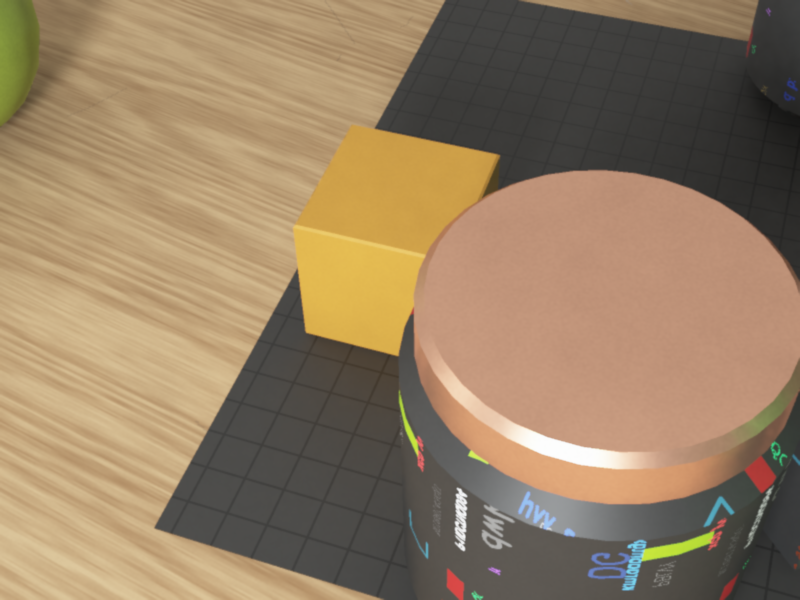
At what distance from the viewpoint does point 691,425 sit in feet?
0.649

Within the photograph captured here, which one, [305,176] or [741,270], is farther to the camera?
[305,176]

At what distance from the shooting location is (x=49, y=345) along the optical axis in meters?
0.337

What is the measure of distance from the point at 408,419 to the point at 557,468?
0.124 ft

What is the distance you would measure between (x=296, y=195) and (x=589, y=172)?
155 millimetres

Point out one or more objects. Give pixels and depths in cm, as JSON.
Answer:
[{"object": "cube", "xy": [380, 230], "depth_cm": 30.3}]

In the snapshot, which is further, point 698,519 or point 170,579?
point 170,579

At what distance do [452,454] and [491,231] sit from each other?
45mm

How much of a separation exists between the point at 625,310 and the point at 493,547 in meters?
0.051

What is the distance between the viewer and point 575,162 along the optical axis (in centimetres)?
38.4

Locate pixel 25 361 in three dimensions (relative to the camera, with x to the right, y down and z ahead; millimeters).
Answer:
(-107, 18, 333)

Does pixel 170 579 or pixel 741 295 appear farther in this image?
pixel 170 579

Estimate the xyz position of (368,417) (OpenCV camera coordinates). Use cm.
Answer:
(-0.9, 3.2, 31.7)

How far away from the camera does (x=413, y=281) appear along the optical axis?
305 millimetres

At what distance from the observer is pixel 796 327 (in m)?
0.212

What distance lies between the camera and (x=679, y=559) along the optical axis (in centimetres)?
21.4

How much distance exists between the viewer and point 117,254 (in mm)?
361

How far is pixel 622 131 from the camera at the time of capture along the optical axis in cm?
39.4
